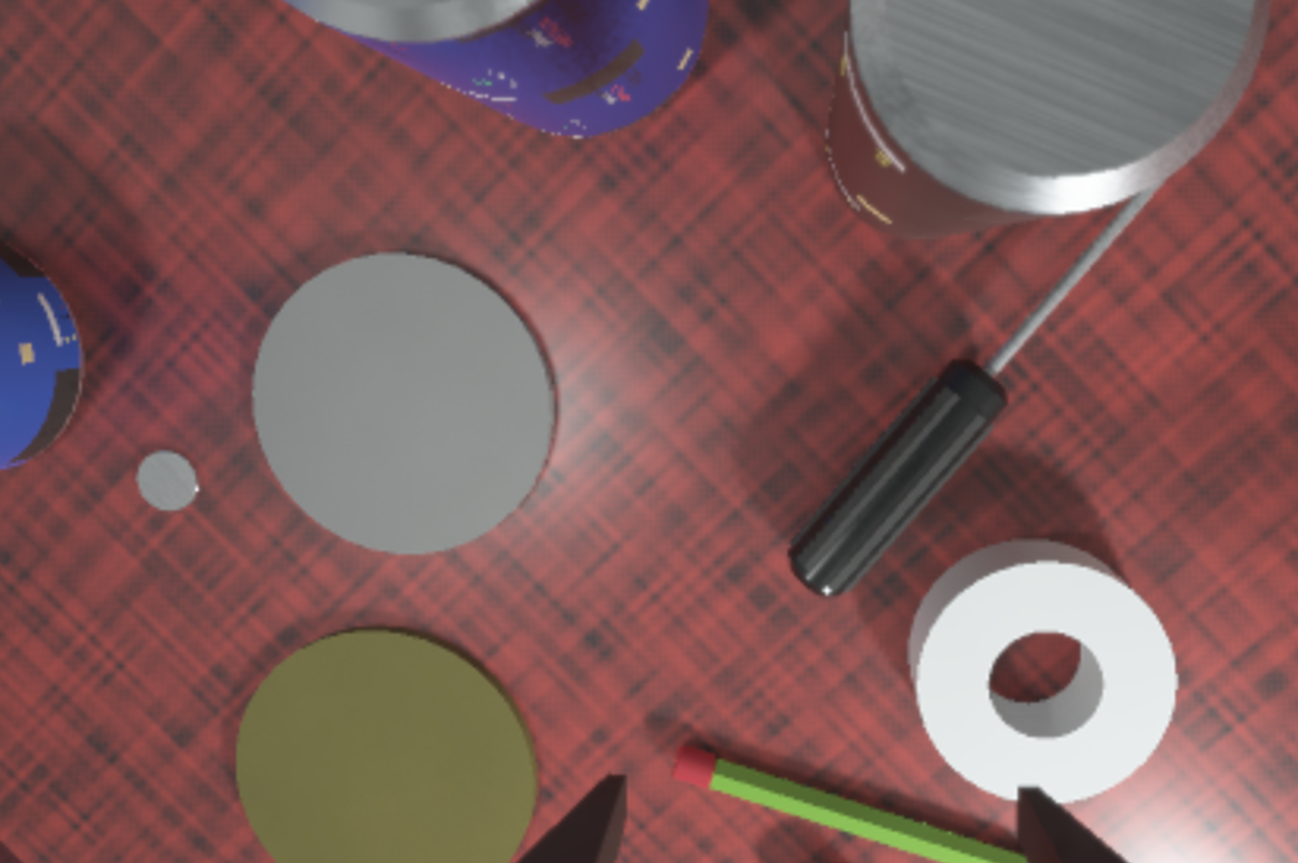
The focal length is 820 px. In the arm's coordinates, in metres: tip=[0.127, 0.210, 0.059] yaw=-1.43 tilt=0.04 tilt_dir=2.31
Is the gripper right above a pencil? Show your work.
Pencil: at (852, 817)
Where the gripper would land: (814, 590)
Error right in the image ≈ 0.015 m
Error up in the image ≈ -0.076 m
Image right, in the arm's axes = (cos(yaw), sin(yaw)) = (cos(-1.43), sin(-1.43)) = (0.140, -0.990)
Image up, in the arm's axes = (-sin(yaw), cos(yaw)) = (0.990, 0.140)
Move = error right * image right + error up * image up = 0.015 * (0.140, -0.990) + (-0.076) * (0.990, 0.140) = (-0.073, -0.025) m
Target = tip + move = (0.127, 0.210) + (-0.073, -0.025) = (0.054, 0.185) m
Distance to move = sqrt((-0.073)^2 + (-0.025)^2) = 0.077 m
Lined up (within 0.02 m)? 0.077 >= 0.02, so no
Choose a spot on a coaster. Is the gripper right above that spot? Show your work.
Coaster: at (404, 404)
Where the gripper would land: (814, 590)
Error right in the image ≈ -0.124 m
Error up in the image ≈ 0.046 m
Image right, in the arm's axes = (cos(yaw), sin(yaw)) = (cos(-1.43), sin(-1.43)) = (0.140, -0.990)
Image up, in the arm's axes = (-sin(yaw), cos(yaw)) = (0.990, 0.140)
Move = error right * image right + error up * image up = -0.124 * (0.140, -0.990) + 0.046 * (0.990, 0.140) = (0.028, 0.129) m
Target = tip + move = (0.127, 0.210) + (0.028, 0.129) = (0.155, 0.339) m
Distance to move = sqrt(0.028^2 + 0.129^2) = 0.132 m
Lined up (within 0.02 m)? 0.132 >= 0.02, so no
